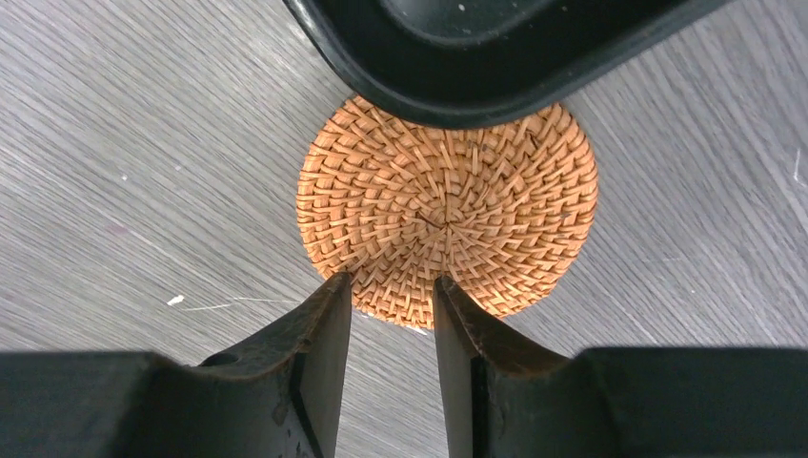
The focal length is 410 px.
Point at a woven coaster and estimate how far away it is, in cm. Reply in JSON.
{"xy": [428, 200], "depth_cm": 13.2}
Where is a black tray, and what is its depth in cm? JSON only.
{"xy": [458, 64], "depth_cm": 10.7}
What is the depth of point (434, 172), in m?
0.127
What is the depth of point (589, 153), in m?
0.124
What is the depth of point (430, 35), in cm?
10.9
